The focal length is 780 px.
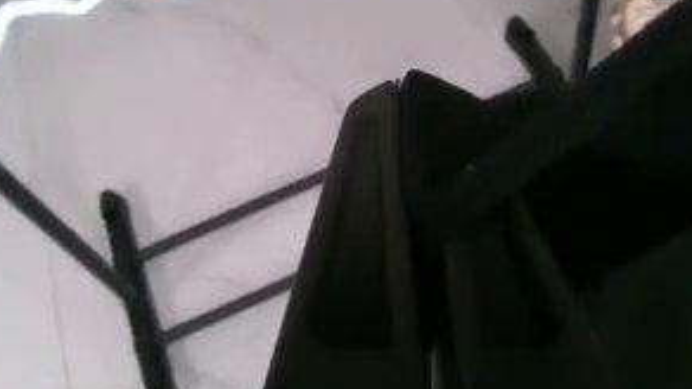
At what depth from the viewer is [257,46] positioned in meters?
1.36

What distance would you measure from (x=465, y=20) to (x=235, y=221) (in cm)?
52.8

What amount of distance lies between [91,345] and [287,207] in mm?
349

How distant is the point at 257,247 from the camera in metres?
1.17

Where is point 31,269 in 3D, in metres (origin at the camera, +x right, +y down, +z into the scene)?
(-0.489, 0.115, 1.206)

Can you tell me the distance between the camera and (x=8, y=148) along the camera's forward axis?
1323mm

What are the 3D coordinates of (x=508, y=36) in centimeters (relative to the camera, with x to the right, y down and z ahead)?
(27.2, -26.5, 127.4)

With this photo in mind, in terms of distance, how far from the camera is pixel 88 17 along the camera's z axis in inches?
55.94

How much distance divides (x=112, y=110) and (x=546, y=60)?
741mm

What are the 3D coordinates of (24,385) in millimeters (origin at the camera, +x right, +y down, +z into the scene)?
(-460, 272, 1121)

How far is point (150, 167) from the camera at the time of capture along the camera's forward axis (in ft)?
4.16

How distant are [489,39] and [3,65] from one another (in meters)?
0.89

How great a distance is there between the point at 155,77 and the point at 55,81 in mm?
188

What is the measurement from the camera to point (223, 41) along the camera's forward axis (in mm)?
1373

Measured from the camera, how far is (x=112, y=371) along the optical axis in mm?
1111

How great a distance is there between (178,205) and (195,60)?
0.29 meters

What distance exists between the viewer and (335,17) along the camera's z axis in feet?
4.48

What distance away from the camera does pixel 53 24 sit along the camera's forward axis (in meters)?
1.42
